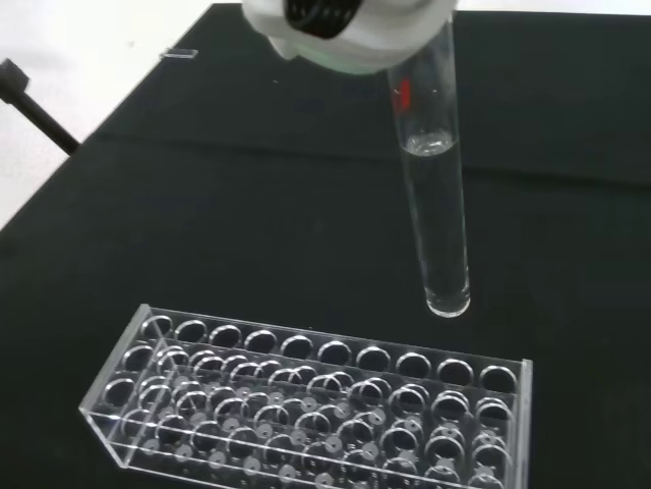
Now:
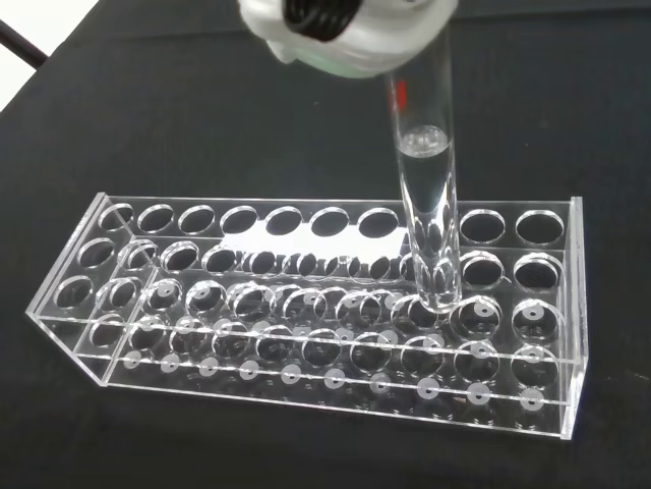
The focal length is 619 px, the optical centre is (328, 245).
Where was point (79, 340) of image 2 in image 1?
[112, 431]
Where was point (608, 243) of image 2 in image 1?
[550, 387]
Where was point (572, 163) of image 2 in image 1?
[526, 311]
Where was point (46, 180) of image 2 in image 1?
[76, 267]
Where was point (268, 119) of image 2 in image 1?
[276, 235]
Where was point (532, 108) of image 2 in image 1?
[498, 257]
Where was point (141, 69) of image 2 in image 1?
[166, 171]
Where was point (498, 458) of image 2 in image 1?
out of view
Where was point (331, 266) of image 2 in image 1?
[330, 388]
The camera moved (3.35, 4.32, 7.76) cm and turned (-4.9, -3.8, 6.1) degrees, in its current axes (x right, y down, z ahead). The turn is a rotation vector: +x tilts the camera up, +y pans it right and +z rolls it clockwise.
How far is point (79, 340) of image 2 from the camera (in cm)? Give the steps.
In image 1: (112, 431)
Lens distortion: small
With the camera's turn undone = (112, 431) rotated by (4.9, 3.8, -6.1) degrees = (179, 390)
Disparity in x = 179 − 79 = 100 px
Pixels from centre = 179 − 328 = -149 px
Depth = (focal length × move right − pixels from centre × move ahead) / disparity = (619 × 3.35 − (-149) × 7.76) / 100 = (2073.65 − (-1156.24)) / 100 = 3229.89 / 100 = 32.3 cm
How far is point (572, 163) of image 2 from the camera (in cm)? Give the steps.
In image 1: (526, 311)
Lens distortion: small
With the camera's turn undone = (526, 311) rotated by (4.9, 3.8, -6.1) degrees = (575, 235)
Disparity in y = 235 − 163 = 72 px
Pixels from centre = 235 − 245 = -10 px
Depth = (focal length × move down − pixels from centre × move ahead) / disparity = (619 × 4.32 − (-10) × 7.76) / 72 = (2674.08 − (-77.6)) / 72 = 2751.68 / 72 = 38.2 cm
